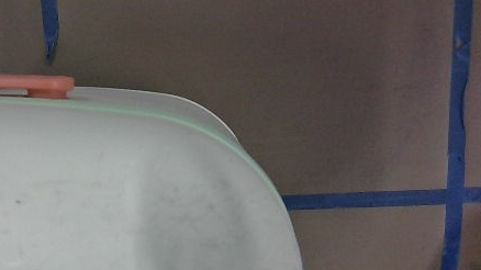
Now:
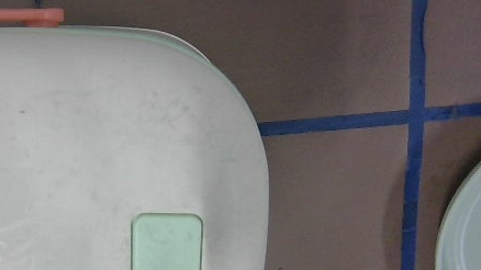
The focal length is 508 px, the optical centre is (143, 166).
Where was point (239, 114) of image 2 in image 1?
[274, 213]
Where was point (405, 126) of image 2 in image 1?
[443, 207]
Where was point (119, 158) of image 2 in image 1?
[129, 262]
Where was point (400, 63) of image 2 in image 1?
[437, 138]
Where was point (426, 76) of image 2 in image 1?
[466, 153]
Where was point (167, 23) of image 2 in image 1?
[186, 86]
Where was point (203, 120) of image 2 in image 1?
[232, 221]
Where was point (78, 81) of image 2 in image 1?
[86, 169]
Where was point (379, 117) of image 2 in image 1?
[413, 196]
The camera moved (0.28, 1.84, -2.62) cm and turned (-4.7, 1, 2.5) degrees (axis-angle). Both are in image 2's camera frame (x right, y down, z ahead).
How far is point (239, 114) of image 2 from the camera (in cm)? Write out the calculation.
Match in image 1: (274, 213)
Lens distortion: small
With the camera's turn undone = (274, 213) rotated by (4.7, -1, -2.5) degrees = (265, 166)
Disparity in y = 166 - 114 = 52 px
Pixels from centre = 166 - 166 = 0 px
Depth = (focal length × move down - pixels from centre × move ahead) / disparity = (508 × 1.84 - 0 × (-2.62)) / 52 = (934.72 - 0) / 52 = 934.72 / 52 = 18.0 cm
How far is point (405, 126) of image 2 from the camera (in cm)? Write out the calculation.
Match in image 1: (443, 207)
Lens distortion: small
With the camera's turn undone = (443, 207) rotated by (4.7, -1, -2.5) degrees = (431, 152)
Disparity in x = 431 - 405 = 26 px
Pixels from centre = 431 - 143 = 288 px
Depth = (focal length × move right - pixels from centre × move ahead) / disparity = (508 × 0.28 - 288 × (-2.62)) / 26 = (142.24 - (-754.56)) / 26 = 896.8 / 26 = 34.5 cm
